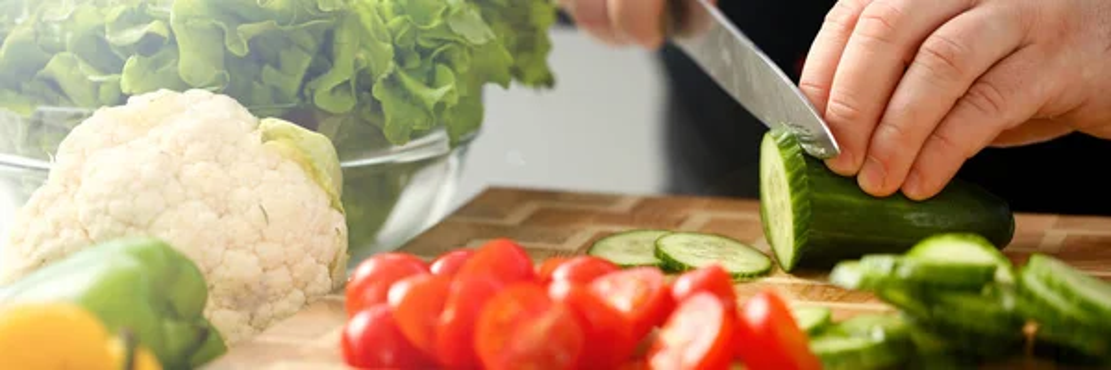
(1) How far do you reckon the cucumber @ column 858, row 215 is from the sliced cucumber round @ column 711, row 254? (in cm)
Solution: About 5.4 centimetres apart.
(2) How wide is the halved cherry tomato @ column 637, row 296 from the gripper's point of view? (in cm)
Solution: My estimate is 2.3 centimetres.
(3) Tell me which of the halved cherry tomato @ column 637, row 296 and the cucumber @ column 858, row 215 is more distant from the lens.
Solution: It would be the cucumber.
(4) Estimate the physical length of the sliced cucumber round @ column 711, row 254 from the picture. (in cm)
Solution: Approximately 4.2 centimetres.
